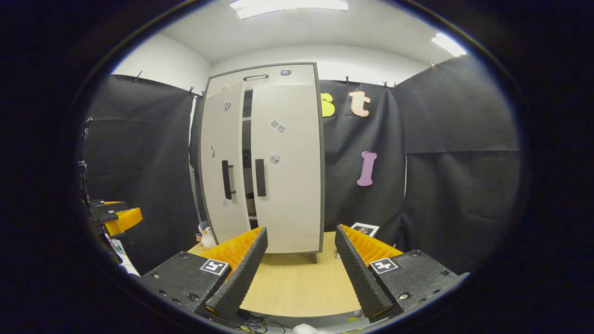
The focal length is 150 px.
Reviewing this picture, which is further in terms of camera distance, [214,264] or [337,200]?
[337,200]

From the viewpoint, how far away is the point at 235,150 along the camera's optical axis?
0.471 m

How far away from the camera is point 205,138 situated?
0.509 m

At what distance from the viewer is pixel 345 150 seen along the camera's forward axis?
106.6 cm

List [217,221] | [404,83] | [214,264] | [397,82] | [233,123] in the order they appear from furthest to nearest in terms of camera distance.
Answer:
1. [397,82]
2. [404,83]
3. [217,221]
4. [233,123]
5. [214,264]

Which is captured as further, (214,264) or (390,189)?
(390,189)

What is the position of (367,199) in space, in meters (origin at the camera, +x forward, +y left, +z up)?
(1.045, -0.541, -0.258)

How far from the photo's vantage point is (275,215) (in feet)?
1.753

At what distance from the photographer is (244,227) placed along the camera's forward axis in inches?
19.78

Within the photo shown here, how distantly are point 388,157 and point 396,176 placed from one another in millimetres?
179

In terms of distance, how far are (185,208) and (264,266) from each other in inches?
34.97

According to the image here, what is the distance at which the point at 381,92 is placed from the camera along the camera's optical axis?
97.6 centimetres

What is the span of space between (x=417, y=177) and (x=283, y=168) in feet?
3.236

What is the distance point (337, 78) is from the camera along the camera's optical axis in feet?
3.441

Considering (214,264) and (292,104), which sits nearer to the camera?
(214,264)

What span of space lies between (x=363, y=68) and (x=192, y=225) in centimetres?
231.6

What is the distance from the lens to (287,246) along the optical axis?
0.562 metres

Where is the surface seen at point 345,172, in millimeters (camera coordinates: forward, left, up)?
(1060, -357, -16)

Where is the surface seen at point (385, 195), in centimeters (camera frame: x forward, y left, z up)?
(101.9, -69.6, -22.2)

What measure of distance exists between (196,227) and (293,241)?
107.0cm

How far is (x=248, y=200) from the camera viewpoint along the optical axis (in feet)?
1.880

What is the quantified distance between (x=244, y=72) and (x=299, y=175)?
1.882 ft

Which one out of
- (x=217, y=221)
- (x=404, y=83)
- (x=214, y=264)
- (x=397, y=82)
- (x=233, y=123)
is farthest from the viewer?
(x=397, y=82)
